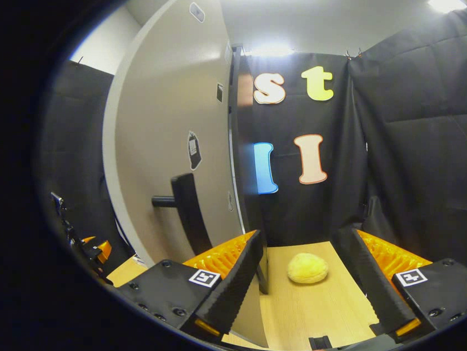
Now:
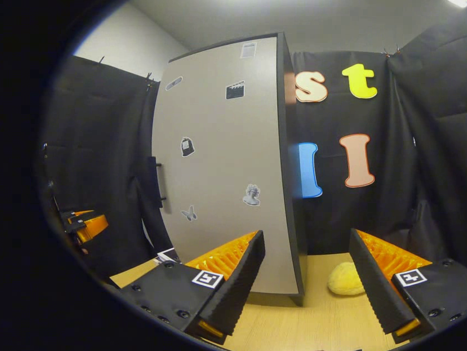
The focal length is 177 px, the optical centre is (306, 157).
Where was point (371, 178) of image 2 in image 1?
[323, 176]
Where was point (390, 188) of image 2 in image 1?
[342, 185]
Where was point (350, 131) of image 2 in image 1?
[305, 132]
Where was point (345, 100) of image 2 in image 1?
[302, 102]
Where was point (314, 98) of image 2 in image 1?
[271, 100]
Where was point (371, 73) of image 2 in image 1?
[329, 75]
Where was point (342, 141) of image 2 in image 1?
[296, 140]
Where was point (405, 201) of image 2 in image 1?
[356, 197]
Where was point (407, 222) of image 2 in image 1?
[359, 216]
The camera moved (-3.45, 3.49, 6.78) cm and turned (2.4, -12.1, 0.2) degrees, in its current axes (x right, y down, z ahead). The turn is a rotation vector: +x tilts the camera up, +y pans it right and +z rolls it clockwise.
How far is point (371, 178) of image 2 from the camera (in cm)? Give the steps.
Same point in image 1: (323, 176)
Lens distortion: small
Without the rotation = (323, 176) rotated by (-2.4, 12.1, -0.2) degrees = (362, 184)
Disparity in x = 362 - 371 = -9 px, too small to triangulate
Depth ≈ 86.7 cm
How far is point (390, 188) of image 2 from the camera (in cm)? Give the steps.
Same point in image 1: (342, 185)
Lens distortion: too large to triangulate
Depth ≈ 83.9 cm
